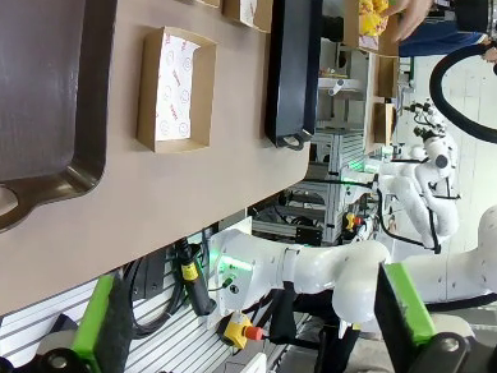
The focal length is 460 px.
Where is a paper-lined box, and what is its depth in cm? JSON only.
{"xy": [178, 72], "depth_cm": 59.5}
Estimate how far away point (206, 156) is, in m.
0.697
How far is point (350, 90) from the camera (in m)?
2.755
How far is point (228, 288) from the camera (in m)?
1.048
